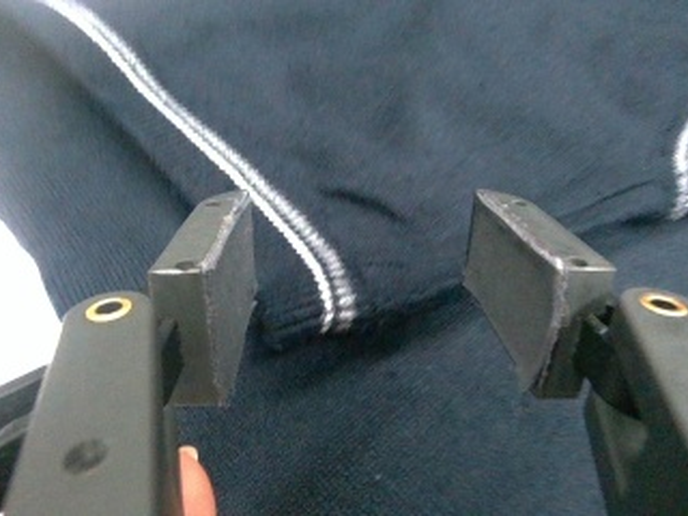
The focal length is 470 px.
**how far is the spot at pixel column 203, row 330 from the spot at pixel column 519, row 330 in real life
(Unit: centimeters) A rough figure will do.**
6 centimeters

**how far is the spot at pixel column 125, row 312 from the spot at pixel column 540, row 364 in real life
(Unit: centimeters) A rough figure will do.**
7 centimeters

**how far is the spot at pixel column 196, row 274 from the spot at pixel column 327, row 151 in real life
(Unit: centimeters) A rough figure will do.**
11 centimeters

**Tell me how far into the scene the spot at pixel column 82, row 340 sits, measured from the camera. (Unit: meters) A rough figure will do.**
0.07 meters

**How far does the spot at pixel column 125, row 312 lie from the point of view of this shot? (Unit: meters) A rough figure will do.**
0.07 meters

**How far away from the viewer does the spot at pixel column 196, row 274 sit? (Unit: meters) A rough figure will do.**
0.08 meters

